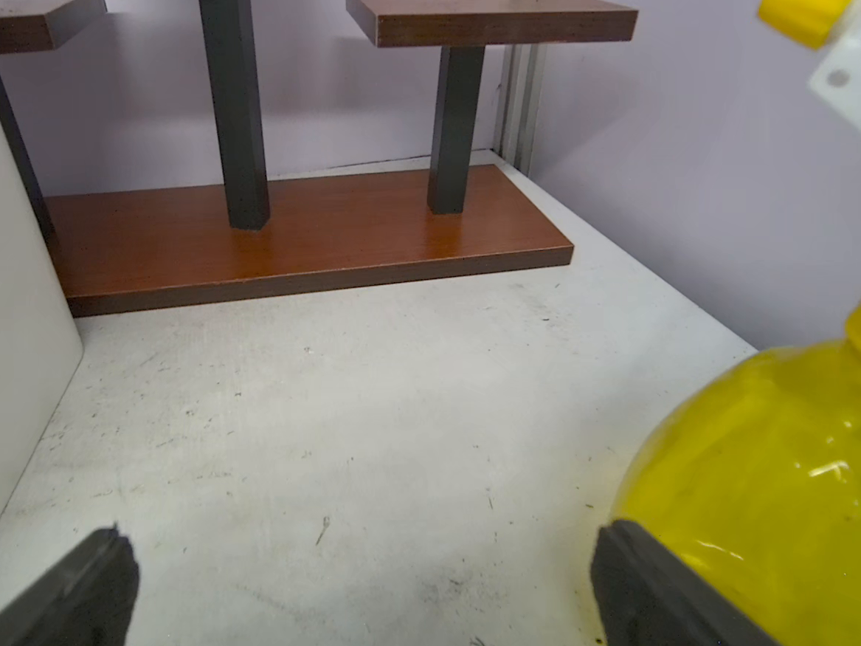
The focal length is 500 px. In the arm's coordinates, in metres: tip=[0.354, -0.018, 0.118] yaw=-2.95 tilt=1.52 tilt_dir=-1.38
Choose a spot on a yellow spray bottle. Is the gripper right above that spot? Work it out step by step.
Yellow spray bottle: at (849, 526)
Spot straight below the gripper: below the picture
Offset right in the picture ≈ 0.108 m
Offset up in the picture ≈ 0.012 m
Picture right, in the arm's axes = (cos(yaw), sin(yaw)) = (cos(-2.95), sin(-2.95)) = (-0.982, -0.190)
Picture up, in the arm's axes = (-sin(yaw), cos(yaw)) = (0.190, -0.982)
Move = offset right * picture right + offset up * picture up = 0.108 * (-0.982, -0.190) + 0.012 * (0.190, -0.982) = (-0.104, -0.032) m
New position = tip + move = (0.354, -0.018) + (-0.104, -0.032) = (0.250, -0.050) m
Distance to move = sqrt((-0.104)^2 + (-0.032)^2) = 0.109 m
Lined up (within 0.02 m)? 0.109 >= 0.02, so no
